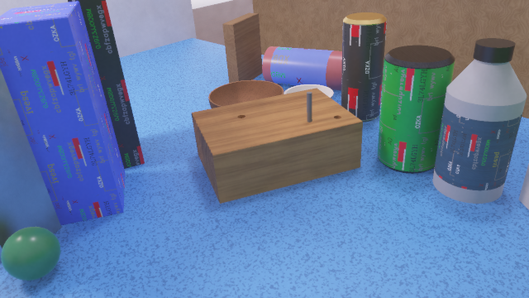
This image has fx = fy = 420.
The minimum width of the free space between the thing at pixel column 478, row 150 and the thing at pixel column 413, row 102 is 0.004 m.
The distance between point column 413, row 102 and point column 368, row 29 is 0.137 m.
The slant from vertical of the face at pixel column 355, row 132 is 0 deg.
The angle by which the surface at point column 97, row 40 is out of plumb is 0 deg.
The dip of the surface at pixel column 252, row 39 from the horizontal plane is 90 deg.
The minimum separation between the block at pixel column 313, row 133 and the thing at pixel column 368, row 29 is 0.044 m.
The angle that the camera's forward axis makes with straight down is 61 deg.
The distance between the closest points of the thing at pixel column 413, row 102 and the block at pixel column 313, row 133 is 0.023 m.
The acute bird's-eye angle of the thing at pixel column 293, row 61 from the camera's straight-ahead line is 62 deg.
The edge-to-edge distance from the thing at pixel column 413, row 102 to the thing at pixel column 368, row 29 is 0.068 m.
